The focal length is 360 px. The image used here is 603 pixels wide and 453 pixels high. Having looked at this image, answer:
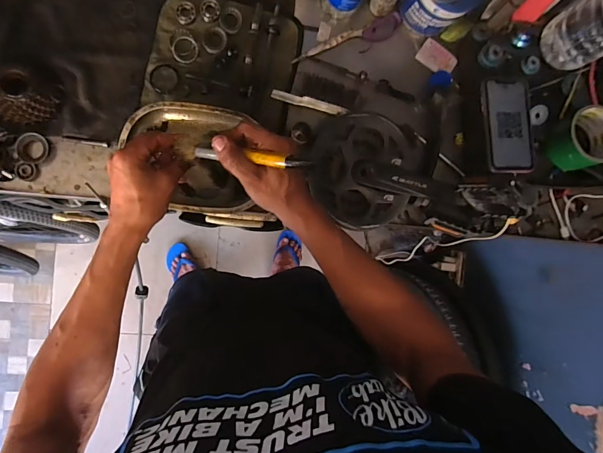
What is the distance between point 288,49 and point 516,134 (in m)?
0.385

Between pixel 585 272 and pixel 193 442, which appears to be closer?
pixel 193 442

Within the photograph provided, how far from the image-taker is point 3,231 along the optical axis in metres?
1.082

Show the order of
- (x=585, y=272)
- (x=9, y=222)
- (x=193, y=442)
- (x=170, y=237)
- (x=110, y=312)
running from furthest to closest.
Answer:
(x=170, y=237)
(x=9, y=222)
(x=585, y=272)
(x=110, y=312)
(x=193, y=442)

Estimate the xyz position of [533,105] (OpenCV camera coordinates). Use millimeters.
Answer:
(365, -193, 618)

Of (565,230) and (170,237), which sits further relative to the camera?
(170,237)

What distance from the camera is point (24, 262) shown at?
3.338 ft

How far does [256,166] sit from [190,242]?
41.24 inches

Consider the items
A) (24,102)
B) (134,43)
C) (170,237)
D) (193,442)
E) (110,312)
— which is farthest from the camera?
(170,237)

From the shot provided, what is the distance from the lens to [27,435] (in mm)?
306

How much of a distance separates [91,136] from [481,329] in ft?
3.531

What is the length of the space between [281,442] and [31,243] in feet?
4.465

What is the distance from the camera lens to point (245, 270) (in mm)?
1425

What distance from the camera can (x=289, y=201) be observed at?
414 millimetres

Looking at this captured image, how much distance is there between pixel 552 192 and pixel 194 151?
62.5 centimetres

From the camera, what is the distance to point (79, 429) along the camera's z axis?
34.5 centimetres

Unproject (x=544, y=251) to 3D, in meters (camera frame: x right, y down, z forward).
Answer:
(0.588, 0.062, 0.953)

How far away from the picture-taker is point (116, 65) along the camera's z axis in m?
0.519

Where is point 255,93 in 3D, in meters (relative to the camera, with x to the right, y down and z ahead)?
(-0.074, -0.208, 0.556)

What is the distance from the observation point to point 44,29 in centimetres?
49.6

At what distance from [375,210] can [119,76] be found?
0.446 meters

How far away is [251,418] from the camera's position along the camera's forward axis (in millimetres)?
255

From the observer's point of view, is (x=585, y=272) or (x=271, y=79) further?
(x=585, y=272)
